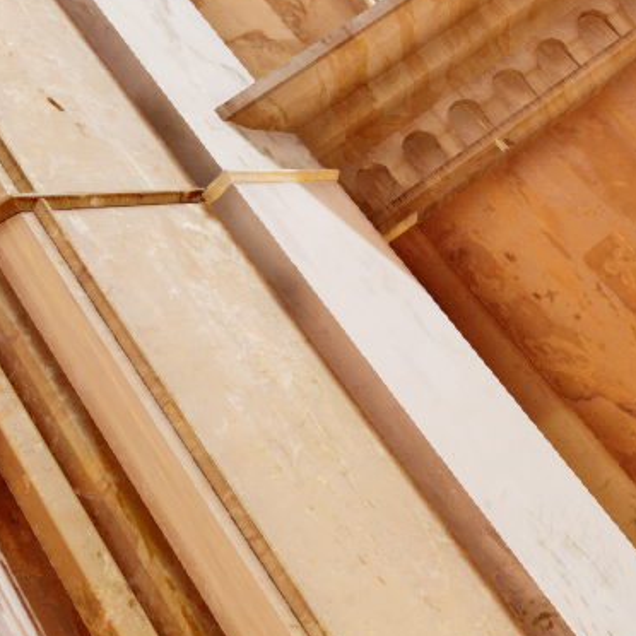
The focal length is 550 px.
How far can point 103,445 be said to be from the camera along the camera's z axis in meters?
1.20

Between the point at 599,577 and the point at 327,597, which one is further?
the point at 599,577

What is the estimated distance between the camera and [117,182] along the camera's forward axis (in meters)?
1.56

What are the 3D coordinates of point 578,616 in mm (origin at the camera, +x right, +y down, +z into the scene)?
(657, 747, 1307)

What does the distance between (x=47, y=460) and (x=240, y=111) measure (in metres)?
1.23

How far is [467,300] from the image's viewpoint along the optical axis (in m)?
2.07

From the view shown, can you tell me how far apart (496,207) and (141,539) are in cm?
183

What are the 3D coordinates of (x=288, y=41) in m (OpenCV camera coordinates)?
(-0.11, -1.12, 2.22)

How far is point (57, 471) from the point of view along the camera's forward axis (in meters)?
1.16

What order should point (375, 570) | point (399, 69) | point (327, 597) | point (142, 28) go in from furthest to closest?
1. point (399, 69)
2. point (142, 28)
3. point (375, 570)
4. point (327, 597)

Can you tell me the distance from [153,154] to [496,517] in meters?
1.42

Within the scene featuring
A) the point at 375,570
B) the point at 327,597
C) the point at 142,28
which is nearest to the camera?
the point at 327,597

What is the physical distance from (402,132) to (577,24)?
0.92 m

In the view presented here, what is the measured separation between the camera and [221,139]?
1.79 m

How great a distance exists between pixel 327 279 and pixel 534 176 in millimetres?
1231

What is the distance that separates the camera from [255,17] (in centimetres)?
227

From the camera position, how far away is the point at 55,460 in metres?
1.19

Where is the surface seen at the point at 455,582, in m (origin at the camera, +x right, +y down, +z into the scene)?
(0.34, 0.63, 1.30)

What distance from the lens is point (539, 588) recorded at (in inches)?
51.2

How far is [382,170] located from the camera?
225 centimetres

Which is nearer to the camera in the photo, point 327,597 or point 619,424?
point 327,597

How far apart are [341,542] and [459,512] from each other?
14.1 inches
